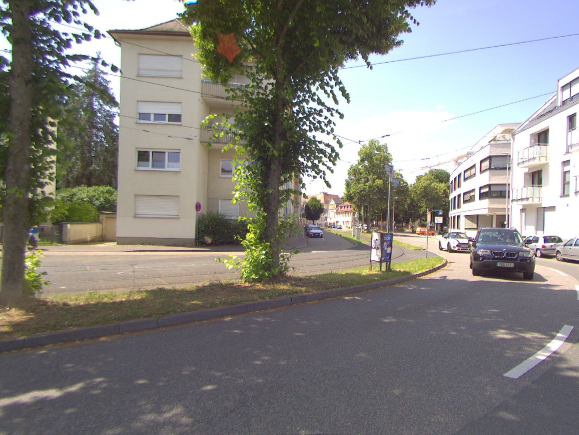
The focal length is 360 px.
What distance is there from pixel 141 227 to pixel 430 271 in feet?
63.3

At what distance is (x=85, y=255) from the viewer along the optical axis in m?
15.9

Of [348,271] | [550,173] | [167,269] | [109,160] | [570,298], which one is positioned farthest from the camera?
[109,160]

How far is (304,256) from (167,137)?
13031 millimetres

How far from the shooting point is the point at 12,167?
5604 mm

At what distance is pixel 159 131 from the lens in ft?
80.1

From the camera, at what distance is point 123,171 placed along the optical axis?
24.5 metres

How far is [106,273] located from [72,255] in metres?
5.67

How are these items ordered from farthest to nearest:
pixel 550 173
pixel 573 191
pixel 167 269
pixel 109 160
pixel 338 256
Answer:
pixel 109 160, pixel 550 173, pixel 573 191, pixel 338 256, pixel 167 269

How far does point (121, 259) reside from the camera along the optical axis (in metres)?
15.1

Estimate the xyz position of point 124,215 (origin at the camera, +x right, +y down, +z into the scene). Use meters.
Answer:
(-10.89, -0.13, 24.48)

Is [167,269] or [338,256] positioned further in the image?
[338,256]

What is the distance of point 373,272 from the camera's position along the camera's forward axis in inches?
390

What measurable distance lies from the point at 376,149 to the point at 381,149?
1.62 metres

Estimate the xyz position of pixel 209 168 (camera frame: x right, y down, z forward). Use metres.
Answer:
(-5.95, -3.52, 27.14)

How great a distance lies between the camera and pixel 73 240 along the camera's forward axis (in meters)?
25.6

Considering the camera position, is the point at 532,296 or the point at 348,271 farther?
the point at 348,271

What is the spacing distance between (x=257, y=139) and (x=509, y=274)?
9223mm

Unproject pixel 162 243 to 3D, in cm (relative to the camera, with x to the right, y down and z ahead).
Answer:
(-822, 163, 2378)

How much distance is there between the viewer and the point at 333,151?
8036mm

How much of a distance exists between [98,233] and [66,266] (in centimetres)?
2248

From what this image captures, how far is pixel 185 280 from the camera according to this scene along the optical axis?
1036cm

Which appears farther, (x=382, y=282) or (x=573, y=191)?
(x=573, y=191)
